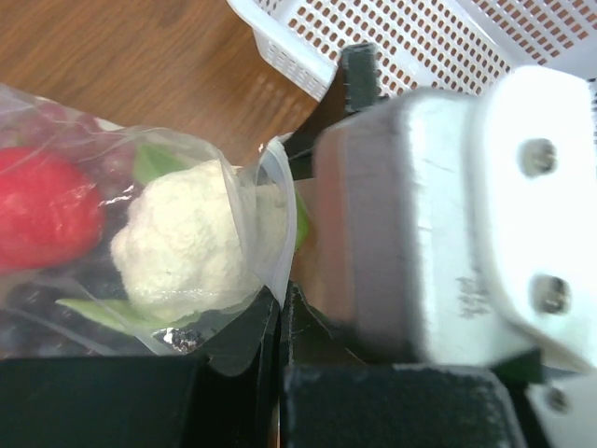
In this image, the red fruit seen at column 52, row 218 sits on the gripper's left.
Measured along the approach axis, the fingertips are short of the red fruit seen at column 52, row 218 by 8 cm.
